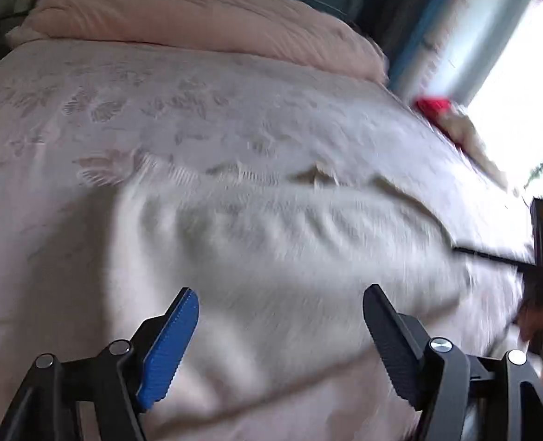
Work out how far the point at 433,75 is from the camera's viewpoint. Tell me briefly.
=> Around 169.3 cm.
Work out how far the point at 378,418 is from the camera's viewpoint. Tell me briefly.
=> Around 19.8 cm.
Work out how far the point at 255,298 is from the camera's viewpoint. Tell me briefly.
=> Around 23.9 cm.
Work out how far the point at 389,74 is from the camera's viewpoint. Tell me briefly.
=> Around 177.3 cm.
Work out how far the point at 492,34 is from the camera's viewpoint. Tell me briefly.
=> Around 148.4 cm.
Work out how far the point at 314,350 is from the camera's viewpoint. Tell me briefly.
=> Around 22.0 cm.
